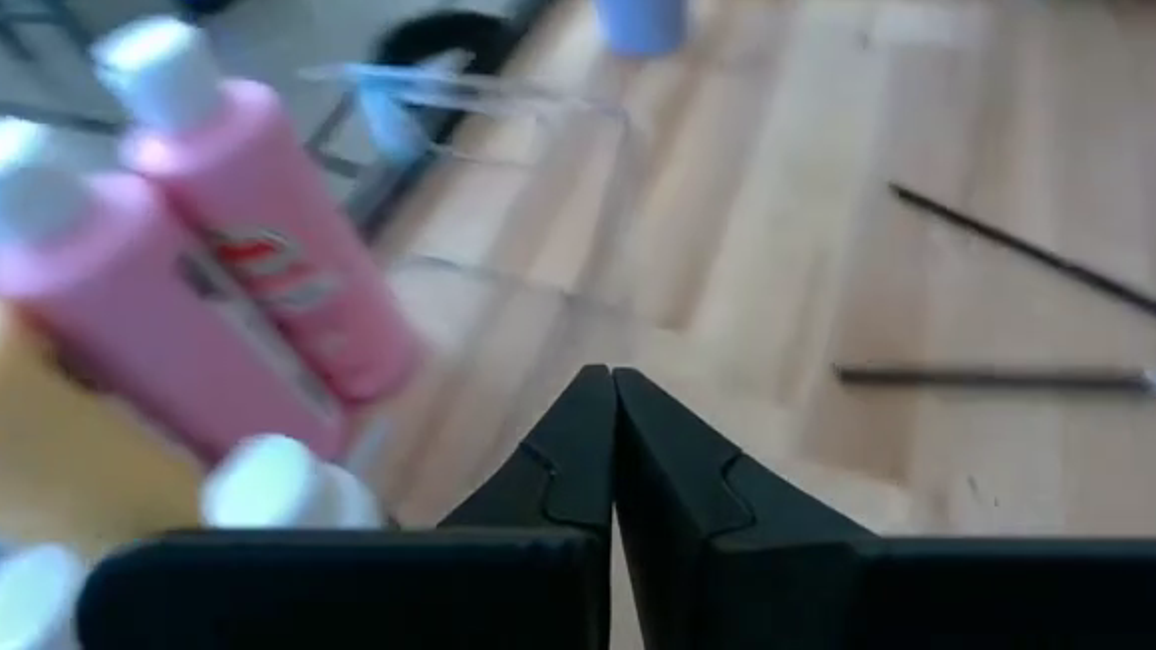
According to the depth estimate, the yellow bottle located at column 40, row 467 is 170 mm from the camera.
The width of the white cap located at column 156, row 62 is 29 mm.
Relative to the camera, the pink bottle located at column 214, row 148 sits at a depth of 195 mm.
